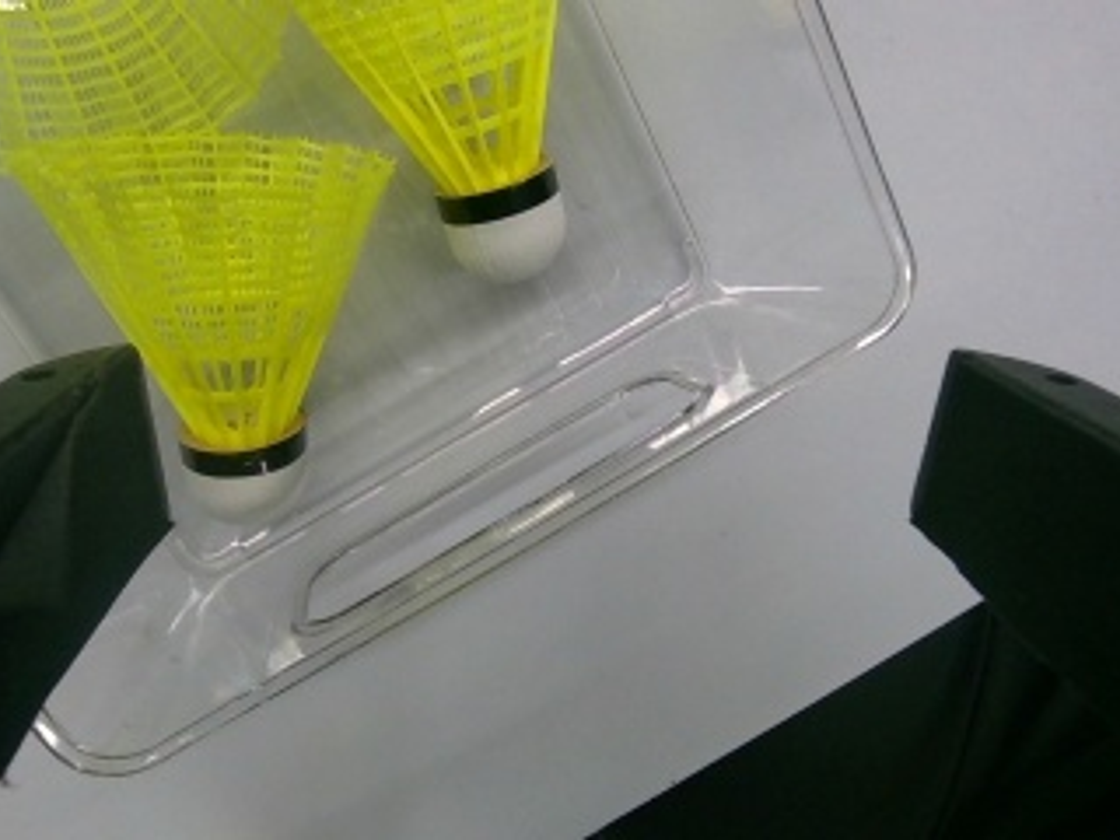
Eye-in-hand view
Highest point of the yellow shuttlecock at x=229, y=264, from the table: 0.04 metres.
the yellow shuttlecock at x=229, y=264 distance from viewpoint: 0.14 metres.
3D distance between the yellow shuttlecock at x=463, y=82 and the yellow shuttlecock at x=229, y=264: 0.05 metres.
